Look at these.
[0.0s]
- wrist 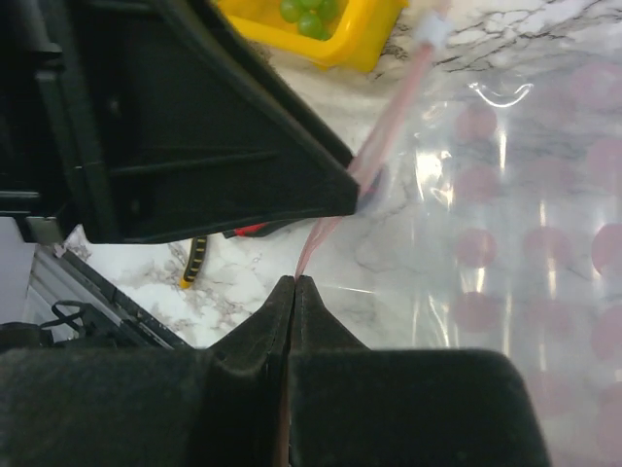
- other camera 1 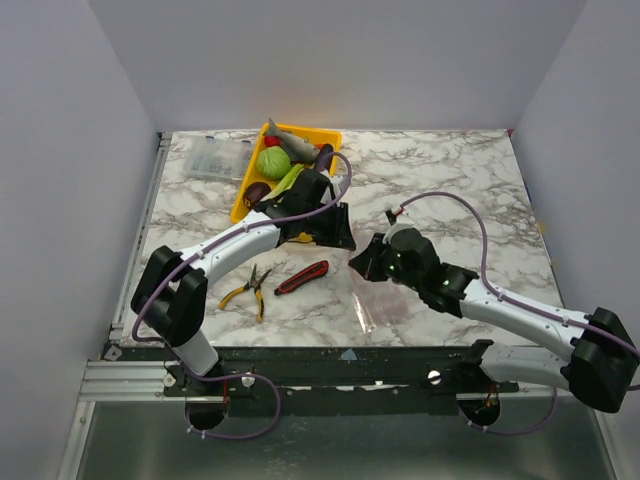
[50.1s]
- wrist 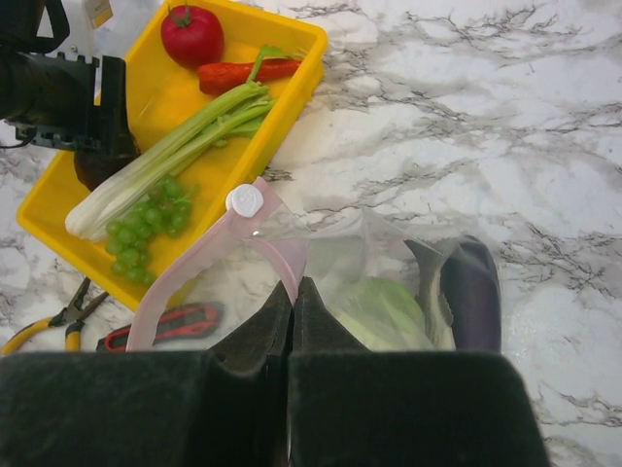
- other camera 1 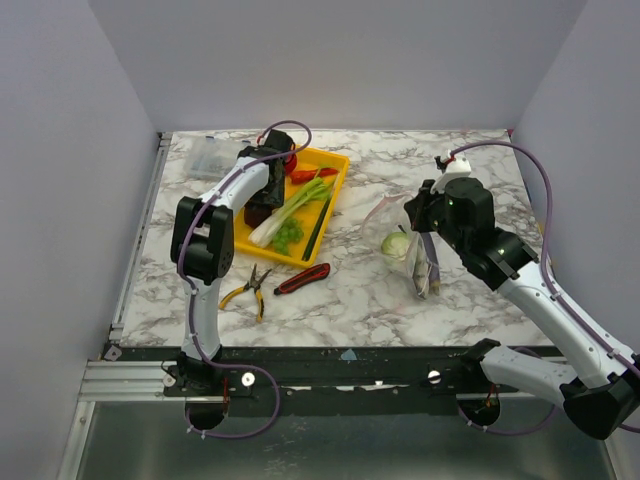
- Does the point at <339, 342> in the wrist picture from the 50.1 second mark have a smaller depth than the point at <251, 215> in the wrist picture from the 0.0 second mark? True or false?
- true
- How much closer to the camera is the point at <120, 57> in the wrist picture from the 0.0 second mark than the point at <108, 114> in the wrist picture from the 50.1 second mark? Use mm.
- 267 millimetres
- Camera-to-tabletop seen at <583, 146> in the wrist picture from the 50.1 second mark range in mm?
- 389 millimetres
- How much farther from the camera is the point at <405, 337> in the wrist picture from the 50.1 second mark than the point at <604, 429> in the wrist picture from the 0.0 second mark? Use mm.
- 129 millimetres
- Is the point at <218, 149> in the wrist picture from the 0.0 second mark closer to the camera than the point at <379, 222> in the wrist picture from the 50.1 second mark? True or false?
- true
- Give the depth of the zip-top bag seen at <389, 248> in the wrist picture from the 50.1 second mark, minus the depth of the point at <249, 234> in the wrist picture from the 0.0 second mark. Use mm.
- 56 millimetres
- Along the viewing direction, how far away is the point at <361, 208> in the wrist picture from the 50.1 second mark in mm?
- 427 millimetres
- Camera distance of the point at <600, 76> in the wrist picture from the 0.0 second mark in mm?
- 210 millimetres
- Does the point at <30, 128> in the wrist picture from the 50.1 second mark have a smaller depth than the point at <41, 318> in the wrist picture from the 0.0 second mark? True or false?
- true
